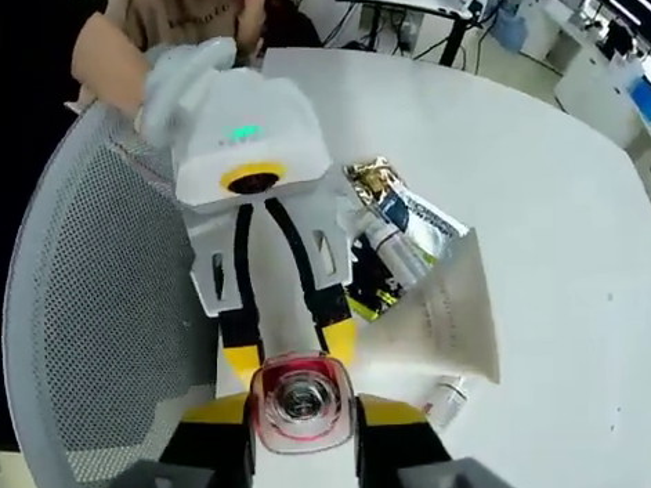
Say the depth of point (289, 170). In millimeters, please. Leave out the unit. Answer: 121
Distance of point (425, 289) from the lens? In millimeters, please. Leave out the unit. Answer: 134
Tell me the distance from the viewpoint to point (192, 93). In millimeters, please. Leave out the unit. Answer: 99
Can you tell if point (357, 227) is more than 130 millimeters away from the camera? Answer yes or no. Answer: yes
